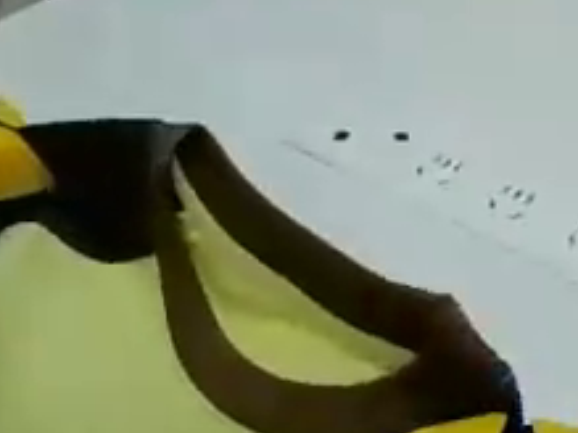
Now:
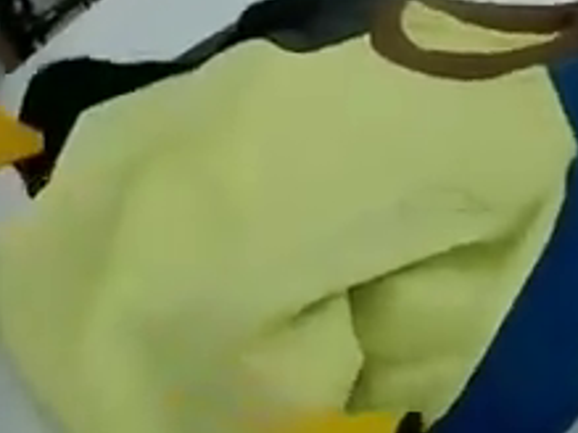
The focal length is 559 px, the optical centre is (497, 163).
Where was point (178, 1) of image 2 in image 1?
[36, 81]
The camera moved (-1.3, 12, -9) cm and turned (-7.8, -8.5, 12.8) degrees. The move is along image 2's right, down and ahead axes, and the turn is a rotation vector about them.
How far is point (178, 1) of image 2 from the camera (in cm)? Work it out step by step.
Same point in image 1: (36, 81)
Lens distortion: too large to triangulate
Depth ≈ 45.3 cm
